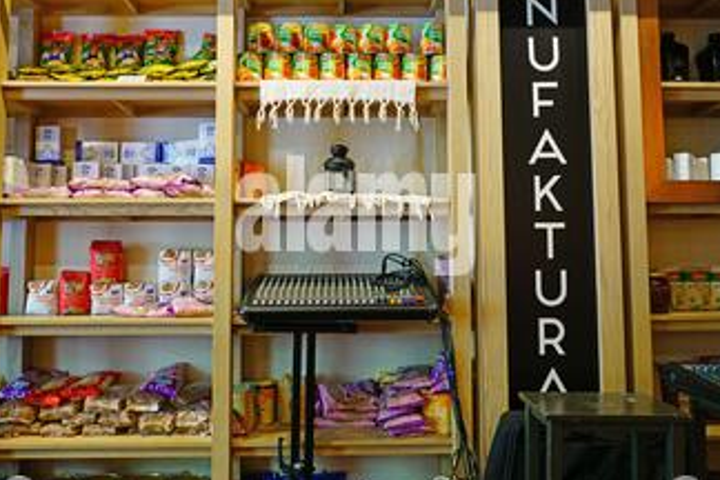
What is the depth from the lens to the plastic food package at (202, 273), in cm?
219.5
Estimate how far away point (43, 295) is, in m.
2.178
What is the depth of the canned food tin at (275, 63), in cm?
222.7
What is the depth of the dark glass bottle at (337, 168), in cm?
228.5
